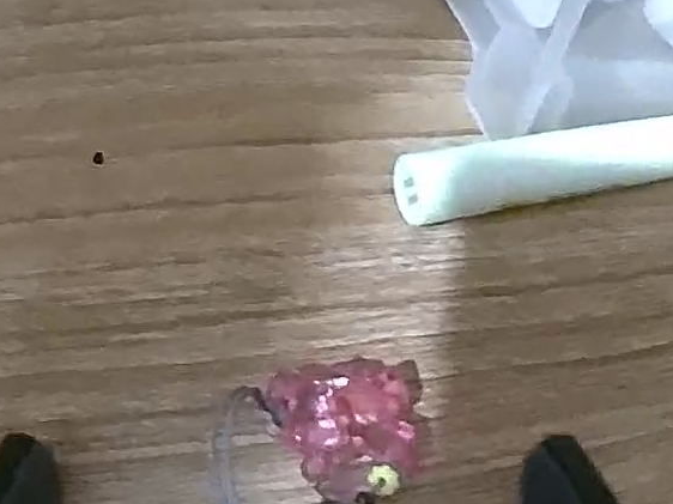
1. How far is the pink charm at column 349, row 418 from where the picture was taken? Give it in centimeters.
13.1cm
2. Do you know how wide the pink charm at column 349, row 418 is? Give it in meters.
0.027m
